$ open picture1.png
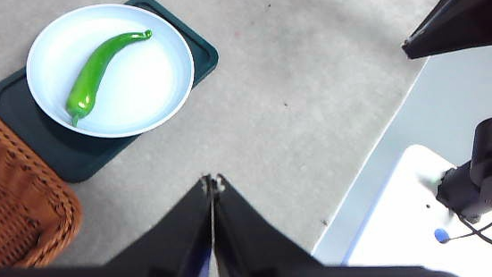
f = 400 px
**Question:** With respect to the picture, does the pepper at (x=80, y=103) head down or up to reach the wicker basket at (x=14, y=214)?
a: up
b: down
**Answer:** b

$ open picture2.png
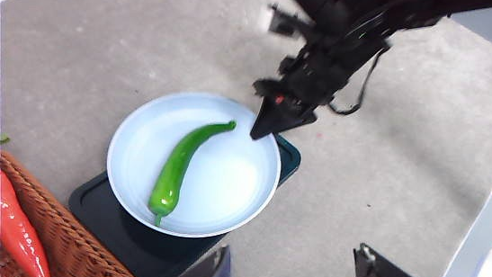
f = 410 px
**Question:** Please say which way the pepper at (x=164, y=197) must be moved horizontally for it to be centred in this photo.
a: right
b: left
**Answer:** a

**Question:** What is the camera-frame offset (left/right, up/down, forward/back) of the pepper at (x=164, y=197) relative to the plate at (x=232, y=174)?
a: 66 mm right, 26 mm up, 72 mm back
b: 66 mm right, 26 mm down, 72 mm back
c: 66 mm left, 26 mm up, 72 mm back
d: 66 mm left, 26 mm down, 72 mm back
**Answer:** d

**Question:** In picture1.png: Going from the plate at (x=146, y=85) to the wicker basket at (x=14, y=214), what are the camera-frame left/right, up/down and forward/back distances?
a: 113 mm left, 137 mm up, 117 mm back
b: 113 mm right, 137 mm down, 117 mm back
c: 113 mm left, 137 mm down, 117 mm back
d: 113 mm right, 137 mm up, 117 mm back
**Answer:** c

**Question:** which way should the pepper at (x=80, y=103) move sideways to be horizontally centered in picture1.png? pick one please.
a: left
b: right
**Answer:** b

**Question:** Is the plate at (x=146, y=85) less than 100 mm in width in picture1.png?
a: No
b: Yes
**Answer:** a

